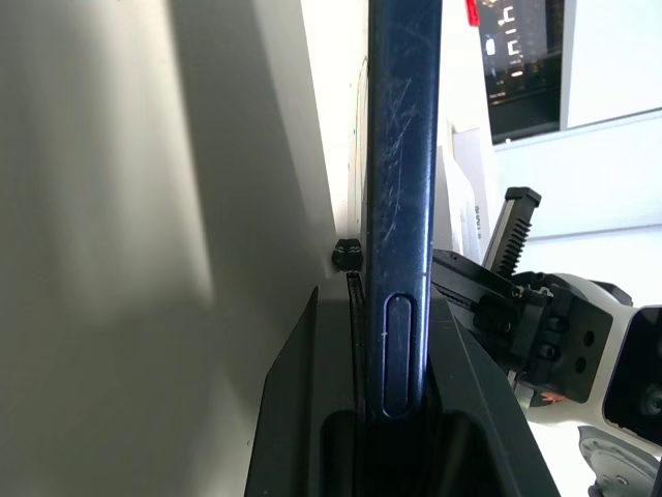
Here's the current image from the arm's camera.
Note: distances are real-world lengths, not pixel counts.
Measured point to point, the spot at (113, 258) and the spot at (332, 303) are 47 millimetres apart.
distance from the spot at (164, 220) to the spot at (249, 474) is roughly 64 millimetres
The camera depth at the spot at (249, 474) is 54 millimetres.
